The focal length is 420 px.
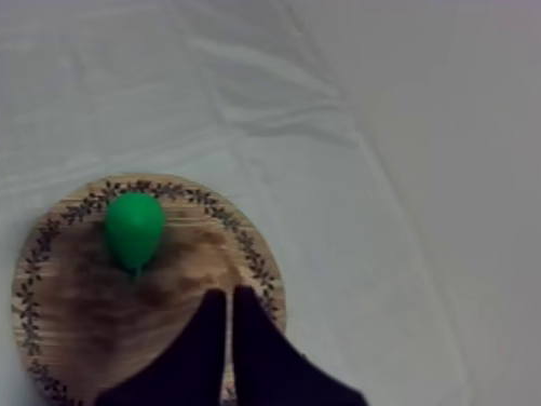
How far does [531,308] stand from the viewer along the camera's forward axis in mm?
474

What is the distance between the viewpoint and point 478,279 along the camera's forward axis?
1.766ft

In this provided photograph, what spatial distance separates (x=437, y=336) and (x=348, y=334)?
6.43 inches

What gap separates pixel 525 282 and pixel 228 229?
1.303 feet

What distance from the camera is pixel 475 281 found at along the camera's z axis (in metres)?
0.542

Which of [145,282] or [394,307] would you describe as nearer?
[145,282]

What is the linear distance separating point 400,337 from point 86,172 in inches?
18.06

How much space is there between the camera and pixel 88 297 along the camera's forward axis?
0.407m

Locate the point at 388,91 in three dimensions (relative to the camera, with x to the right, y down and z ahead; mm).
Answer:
(176, -165, 592)

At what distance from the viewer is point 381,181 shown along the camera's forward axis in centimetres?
61.2

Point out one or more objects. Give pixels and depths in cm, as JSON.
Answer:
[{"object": "board", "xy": [194, 259], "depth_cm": 46.8}, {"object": "pear", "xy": [133, 227], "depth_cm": 40.0}]

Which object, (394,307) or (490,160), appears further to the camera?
(394,307)

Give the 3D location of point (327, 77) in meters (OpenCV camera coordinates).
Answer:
(0.091, -0.198, 0.639)

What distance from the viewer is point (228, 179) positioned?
20.36 inches

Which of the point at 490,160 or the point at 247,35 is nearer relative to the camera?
the point at 490,160

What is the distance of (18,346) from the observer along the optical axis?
13.87 inches

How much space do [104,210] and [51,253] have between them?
0.077m

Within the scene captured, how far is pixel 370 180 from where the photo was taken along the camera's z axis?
604mm
